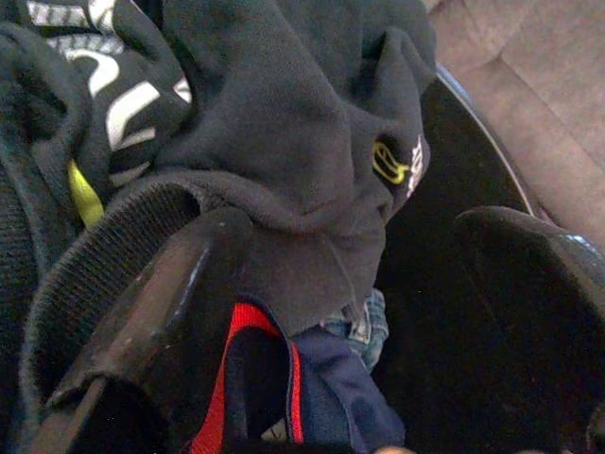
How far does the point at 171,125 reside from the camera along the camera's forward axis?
0.398ft

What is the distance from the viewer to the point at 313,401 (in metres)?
0.14

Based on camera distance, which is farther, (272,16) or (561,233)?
(272,16)

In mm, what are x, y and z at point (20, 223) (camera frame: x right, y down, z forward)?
(-65, 0, 89)

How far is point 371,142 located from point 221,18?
62 mm

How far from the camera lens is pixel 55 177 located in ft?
0.31

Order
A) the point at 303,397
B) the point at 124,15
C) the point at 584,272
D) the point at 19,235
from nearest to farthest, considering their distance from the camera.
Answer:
the point at 584,272
the point at 19,235
the point at 124,15
the point at 303,397

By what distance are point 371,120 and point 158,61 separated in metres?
0.07

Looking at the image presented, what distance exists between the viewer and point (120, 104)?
0.10m

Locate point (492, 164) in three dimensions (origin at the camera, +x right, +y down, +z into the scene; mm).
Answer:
(125, -39, 252)

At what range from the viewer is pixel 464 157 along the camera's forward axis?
0.26 m

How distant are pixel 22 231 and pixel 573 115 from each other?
34.24 inches

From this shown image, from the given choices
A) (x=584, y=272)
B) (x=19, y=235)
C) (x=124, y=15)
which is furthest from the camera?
(x=124, y=15)

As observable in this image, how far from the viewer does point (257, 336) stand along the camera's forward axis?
116 millimetres

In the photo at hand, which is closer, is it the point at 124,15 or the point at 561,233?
the point at 561,233

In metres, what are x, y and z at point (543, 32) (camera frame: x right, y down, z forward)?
(0.434, -0.344, 0.690)

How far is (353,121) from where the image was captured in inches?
4.90

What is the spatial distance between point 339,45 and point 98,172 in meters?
0.10

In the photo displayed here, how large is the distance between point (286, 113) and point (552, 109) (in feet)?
2.58

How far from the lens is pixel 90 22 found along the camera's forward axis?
0.11 metres

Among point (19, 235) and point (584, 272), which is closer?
point (584, 272)

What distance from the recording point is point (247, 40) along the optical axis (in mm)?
117

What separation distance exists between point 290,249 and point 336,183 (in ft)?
0.09
